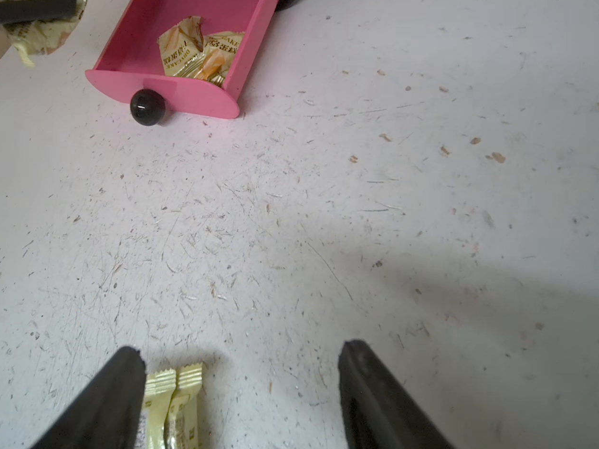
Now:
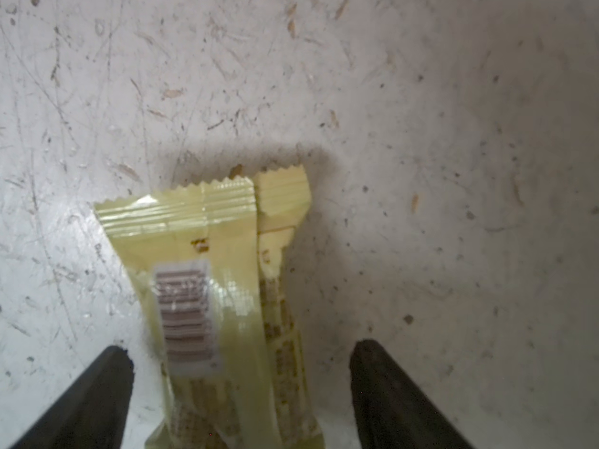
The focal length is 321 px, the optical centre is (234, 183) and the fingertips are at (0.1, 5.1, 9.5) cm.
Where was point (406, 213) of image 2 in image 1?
[267, 393]
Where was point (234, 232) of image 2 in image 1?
[163, 397]
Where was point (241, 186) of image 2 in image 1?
[171, 373]
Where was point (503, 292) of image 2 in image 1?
out of view
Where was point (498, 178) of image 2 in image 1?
[311, 370]
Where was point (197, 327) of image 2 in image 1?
[139, 448]
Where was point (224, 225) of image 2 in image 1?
[161, 394]
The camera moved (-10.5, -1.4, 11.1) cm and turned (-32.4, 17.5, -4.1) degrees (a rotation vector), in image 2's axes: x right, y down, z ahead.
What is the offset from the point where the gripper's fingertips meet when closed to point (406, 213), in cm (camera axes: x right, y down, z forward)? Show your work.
Match in image 1: (267, 393)
Lens distortion: small
Corrected for the turn = (267, 393) rotated by (32.4, -17.5, 4.1) degrees = (161, 186)
Parallax in x = 161 - 406 = -245 px
Pixels from centre = 161 - 234 = -73 px
Depth = (focal length * move right - pixels from centre * move ahead) / parallax = (321 * (-10.5) - (-73) * 11.1) / (-245) = (-3370.5 - (-810.3)) / (-245) = -2560.2 / (-245) = 10.4 cm
Right of the camera = (x - centre x) * depth / focal length = (406 - 234) * 10.4 / 321 = 5.6 cm
Down from the camera = (y - centre y) * depth / focal length = (213 - 183) * 10.4 / 321 = 1.0 cm
From the fingertips = (right, down, depth) - fingertips = (5.6, 1.0, 10.4) - (0.1, 5.1, 9.5) = (5.5, -4.1, 0.9) cm
Between the fingers? no
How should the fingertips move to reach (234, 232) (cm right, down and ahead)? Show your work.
Match in image 1: (163, 397)
Lens distortion: small
Corrected for the turn = (163, 397) rotated by (32.4, -17.5, 4.1) degrees = (62, 191)
Parallax in x = 62 - 234 = -172 px
Pixels from centre = 62 - 234 = -172 px
Depth = (focal length * move right - pixels from centre * move ahead) / parallax = (321 * (-10.5) - (-172) * 11.1) / (-172) = (-3370.5 - (-1909.2)) / (-172) = -1461.3 / (-172) = 8.5 cm
Right of the camera = (x - centre x) * depth / focal length = (234 - 234) * 8.5 / 321 = 0.0 cm
Down from the camera = (y - centre y) * depth / focal length = (232 - 183) * 8.5 / 321 = 1.3 cm
From the fingertips = (right, down, depth) - fingertips = (0.0, 1.3, 8.5) - (0.1, 5.1, 9.5) = (-0.1, -3.8, -1.0) cm
Between the fingers? no
